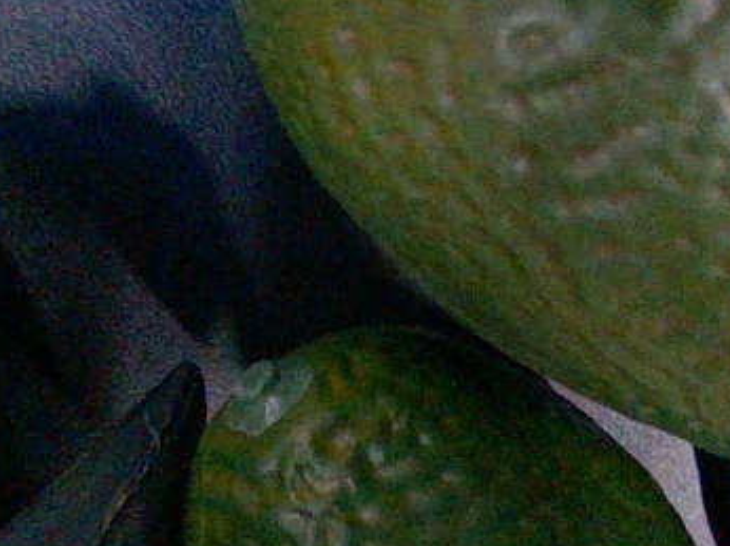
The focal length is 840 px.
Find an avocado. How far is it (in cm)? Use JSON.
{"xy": [416, 528], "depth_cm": 7.0}
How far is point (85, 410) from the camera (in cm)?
11.0
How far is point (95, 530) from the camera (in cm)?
7.0
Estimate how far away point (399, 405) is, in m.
0.077
